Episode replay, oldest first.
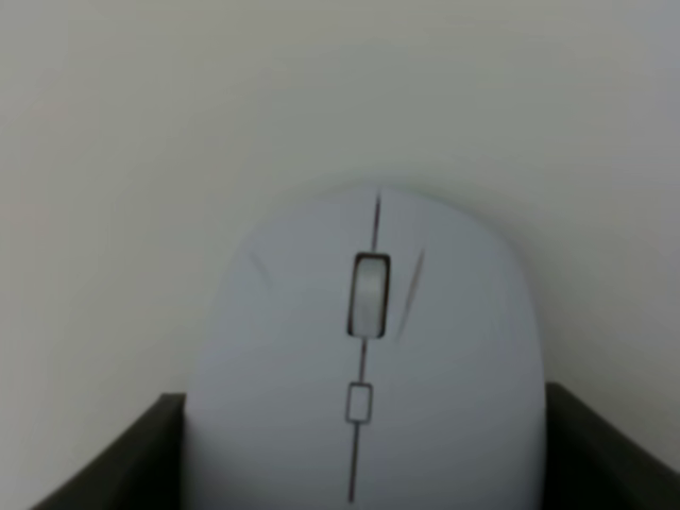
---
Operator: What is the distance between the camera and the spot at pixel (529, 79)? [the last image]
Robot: 16.0 cm
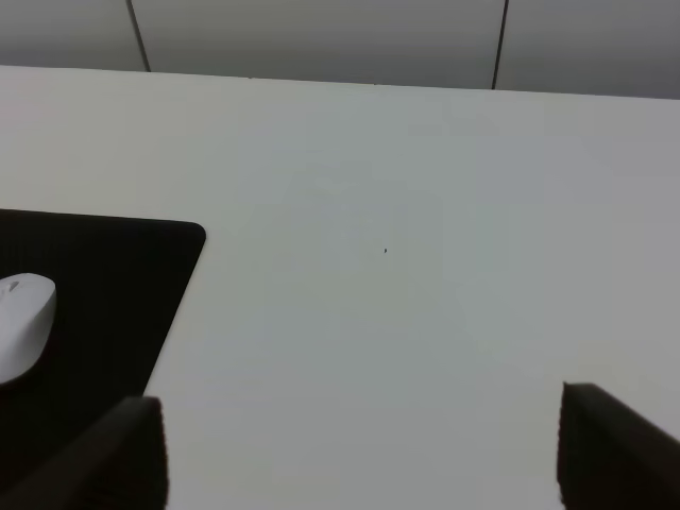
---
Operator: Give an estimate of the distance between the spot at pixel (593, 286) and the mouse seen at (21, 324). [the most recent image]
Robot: 40.5 cm
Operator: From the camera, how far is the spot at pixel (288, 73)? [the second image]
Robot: 78.1 cm
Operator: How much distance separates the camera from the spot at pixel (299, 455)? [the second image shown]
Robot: 39.5 cm
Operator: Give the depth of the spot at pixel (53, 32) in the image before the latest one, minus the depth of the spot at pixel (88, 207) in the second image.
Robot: -39.7 cm
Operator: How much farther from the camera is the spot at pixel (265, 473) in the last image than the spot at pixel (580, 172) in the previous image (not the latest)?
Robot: 23.0 cm
